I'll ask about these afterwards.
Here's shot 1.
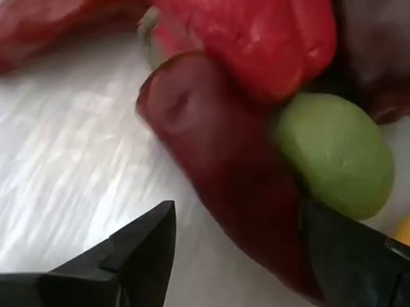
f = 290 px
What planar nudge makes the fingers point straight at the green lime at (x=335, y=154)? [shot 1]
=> right: 37 mm and up: 21 mm
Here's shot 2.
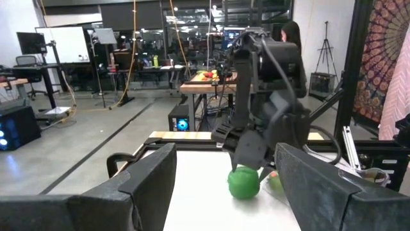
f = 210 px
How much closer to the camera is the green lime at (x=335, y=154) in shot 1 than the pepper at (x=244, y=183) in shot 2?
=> 404 mm
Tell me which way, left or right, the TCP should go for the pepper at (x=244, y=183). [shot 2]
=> right
